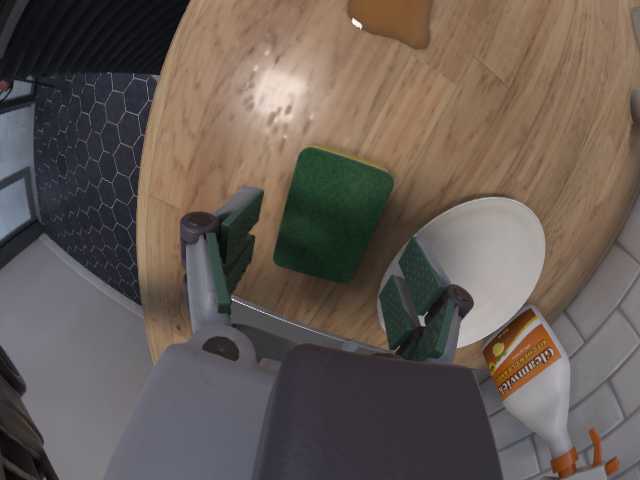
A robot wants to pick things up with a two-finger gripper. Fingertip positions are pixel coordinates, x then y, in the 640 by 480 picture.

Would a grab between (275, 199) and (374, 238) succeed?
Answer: Yes

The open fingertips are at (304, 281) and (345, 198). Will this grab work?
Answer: No

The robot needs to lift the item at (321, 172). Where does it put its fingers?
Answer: [[276, 195], [380, 227]]

